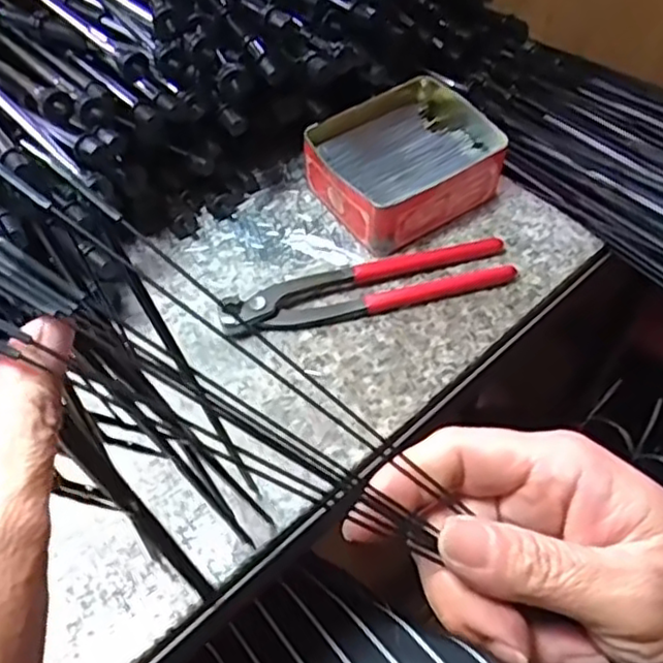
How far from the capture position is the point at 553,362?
1.066 metres

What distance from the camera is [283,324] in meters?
0.450

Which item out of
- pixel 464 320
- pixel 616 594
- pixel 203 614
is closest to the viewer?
pixel 616 594

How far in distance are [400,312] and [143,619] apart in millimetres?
239

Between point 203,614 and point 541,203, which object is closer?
point 203,614

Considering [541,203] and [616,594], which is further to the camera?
[541,203]

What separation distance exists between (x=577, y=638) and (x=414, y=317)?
0.277 m

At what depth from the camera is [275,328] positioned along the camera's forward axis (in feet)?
1.478

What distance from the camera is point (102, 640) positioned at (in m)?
0.347

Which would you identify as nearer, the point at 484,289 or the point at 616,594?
the point at 616,594

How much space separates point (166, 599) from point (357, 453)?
0.129 m

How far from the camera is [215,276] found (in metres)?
0.480

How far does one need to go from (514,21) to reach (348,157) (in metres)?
0.268

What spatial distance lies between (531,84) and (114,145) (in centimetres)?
36.9

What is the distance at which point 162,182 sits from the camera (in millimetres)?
492

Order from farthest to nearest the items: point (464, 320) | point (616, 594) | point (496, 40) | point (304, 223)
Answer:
point (496, 40) → point (304, 223) → point (464, 320) → point (616, 594)

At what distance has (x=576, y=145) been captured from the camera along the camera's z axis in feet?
1.778

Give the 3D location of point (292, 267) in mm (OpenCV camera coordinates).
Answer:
(-27, -44, 483)

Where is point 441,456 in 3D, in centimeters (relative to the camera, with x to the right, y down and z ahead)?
(3.3, 3.7, 20.6)

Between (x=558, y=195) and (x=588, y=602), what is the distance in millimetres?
385

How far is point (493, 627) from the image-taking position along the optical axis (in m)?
0.191

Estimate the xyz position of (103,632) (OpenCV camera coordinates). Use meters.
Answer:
(-0.114, 0.151, 0.349)

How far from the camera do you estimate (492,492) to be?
0.209 m
